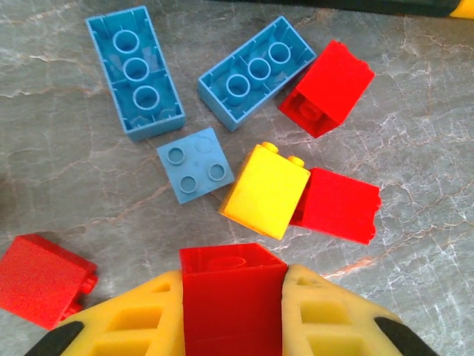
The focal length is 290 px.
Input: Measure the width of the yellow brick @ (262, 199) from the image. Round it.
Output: About 3 cm
